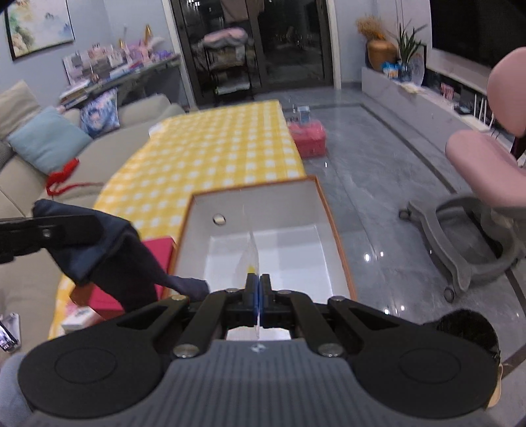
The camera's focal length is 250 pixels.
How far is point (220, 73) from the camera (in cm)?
228.3
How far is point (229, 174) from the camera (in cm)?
64.1
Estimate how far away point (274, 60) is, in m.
2.44
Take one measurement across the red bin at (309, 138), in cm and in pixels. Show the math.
Real size: about 20.9 cm
Edges: (306, 122), (310, 158)
Apparent size = sqrt((310 - 306)^2 + (158 - 122)^2) = 36 px
